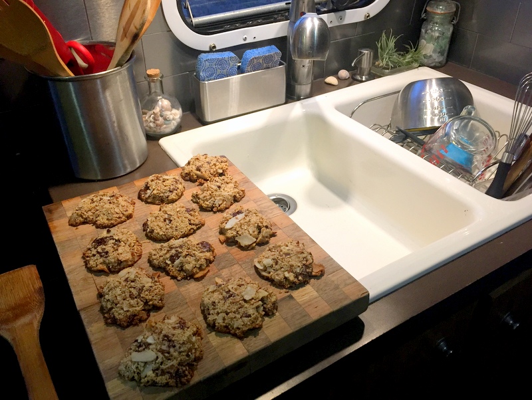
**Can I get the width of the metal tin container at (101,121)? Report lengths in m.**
0.17 meters

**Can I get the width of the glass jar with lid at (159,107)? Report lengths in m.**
0.07 meters

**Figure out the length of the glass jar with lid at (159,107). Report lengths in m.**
0.12 meters

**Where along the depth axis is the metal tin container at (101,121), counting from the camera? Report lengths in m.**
1.06 meters

